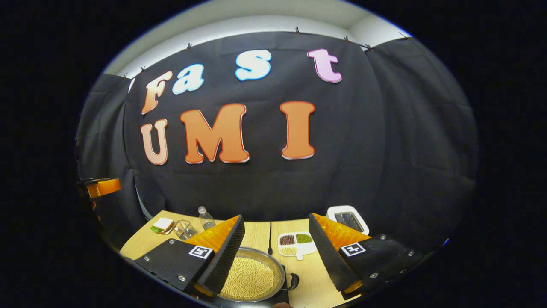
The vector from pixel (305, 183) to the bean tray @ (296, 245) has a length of 31.0 cm.
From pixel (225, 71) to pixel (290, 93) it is 31.7 cm.
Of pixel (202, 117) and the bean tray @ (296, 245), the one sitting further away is pixel (202, 117).
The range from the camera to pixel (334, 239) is 8.5 cm.
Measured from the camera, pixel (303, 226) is 54.4 cm away.
